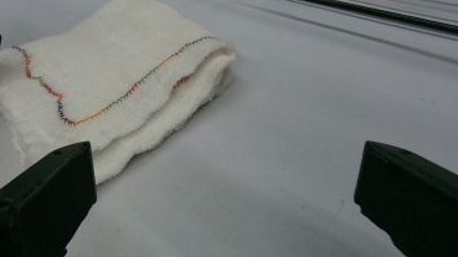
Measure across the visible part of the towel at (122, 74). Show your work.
Real span ≈ 14.6 cm
Opposite edges: (13, 136), (205, 28)
Apparent span = √((205 - 13)² + (136 - 28)²) = 220 px
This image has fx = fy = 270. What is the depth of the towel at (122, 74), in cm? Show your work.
Distance = focal length · real span / apparent span = 270 · 14.6 / 220 = 17.9 cm
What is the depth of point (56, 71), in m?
0.193
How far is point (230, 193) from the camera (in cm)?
13.6
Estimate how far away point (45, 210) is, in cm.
6.6
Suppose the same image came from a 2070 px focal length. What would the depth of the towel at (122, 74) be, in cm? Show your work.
Distance = focal length · real span / apparent span = 2070 · 14.6 / 220 = 137.4 cm
